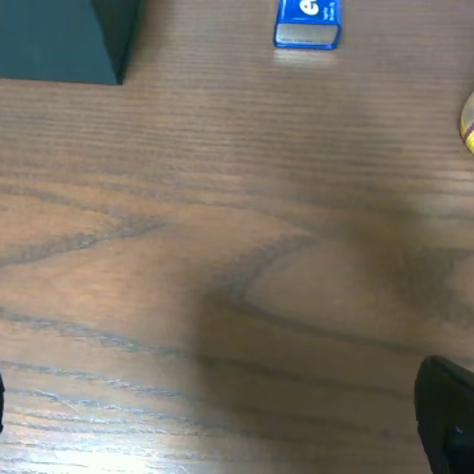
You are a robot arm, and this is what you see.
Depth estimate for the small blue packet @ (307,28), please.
25.1 cm

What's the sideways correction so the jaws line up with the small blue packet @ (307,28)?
right: 6.0 cm

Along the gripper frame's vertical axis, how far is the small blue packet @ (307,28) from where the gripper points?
up: 7.8 cm

